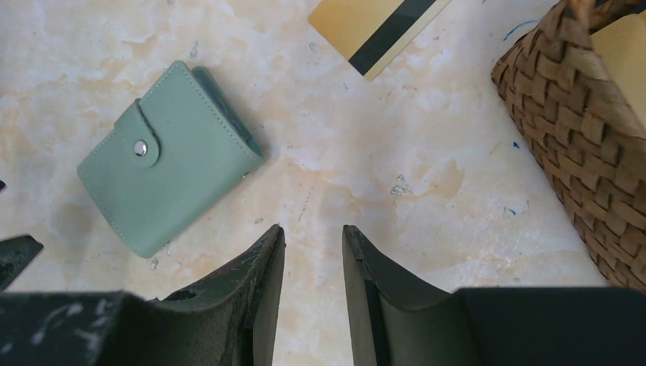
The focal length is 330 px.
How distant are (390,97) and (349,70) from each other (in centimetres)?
2.8

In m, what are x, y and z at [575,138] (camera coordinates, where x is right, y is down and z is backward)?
(0.090, -0.017, -0.117)

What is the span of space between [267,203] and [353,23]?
0.12 m

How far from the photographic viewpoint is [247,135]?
198mm

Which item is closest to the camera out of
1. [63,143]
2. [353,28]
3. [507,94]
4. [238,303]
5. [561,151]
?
[238,303]

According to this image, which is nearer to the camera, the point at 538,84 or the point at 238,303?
the point at 238,303

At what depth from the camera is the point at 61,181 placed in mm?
243

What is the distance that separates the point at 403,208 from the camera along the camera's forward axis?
0.18 metres

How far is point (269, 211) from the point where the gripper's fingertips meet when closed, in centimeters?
6.2

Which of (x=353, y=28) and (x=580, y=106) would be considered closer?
(x=580, y=106)

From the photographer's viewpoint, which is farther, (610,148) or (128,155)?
(128,155)

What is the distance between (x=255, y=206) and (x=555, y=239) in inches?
6.53

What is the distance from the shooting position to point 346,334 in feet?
0.64

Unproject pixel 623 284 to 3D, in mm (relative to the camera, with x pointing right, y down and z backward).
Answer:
(129, 42, -140)

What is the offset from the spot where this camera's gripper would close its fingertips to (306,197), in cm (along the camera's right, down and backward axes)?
(-0.6, -1.3, -4.8)

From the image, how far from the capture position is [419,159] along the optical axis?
0.591ft

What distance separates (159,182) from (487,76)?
19.4 centimetres

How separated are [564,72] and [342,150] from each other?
0.360ft

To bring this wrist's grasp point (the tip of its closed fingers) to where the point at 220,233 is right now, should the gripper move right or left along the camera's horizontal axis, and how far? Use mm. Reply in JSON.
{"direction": "left", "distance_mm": 62}

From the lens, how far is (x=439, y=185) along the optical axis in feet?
0.58

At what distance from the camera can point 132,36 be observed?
221mm

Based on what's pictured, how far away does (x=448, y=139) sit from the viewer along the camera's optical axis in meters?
0.18

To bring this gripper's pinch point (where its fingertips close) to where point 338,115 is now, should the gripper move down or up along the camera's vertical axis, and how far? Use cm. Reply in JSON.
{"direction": "up", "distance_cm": 6.0}

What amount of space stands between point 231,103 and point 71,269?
0.588 feet

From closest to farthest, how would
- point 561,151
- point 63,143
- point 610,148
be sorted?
point 610,148, point 561,151, point 63,143

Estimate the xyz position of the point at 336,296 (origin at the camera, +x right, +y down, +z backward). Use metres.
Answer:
(0.008, 0.066, -0.196)

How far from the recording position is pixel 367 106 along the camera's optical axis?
186mm
